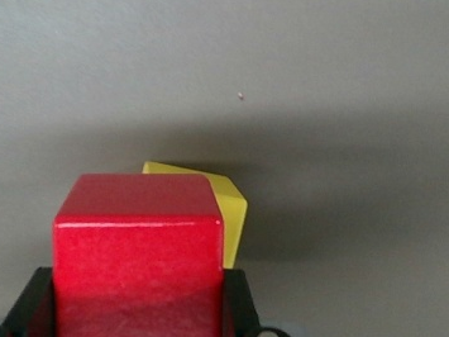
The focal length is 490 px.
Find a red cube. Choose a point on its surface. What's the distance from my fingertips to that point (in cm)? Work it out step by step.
Where the fingertips would meet: pixel (138, 295), depth: about 16.4 cm
Red cube: pixel (135, 236), depth: about 14.3 cm
Ahead = object depth - fingertip depth = 14.3 - 16.4 = -2.1 cm
Right of the fingertips: about 0.1 cm
Down from the fingertips: about -2.5 cm
Total distance = sqrt(ahead^2 + right^2 + down^2) = sqrt((-2.1)^2 + 0.1^2 + (-2.5)^2) = 3.3 cm
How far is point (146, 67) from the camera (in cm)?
26.0
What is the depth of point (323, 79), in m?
0.268
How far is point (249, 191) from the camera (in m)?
0.272
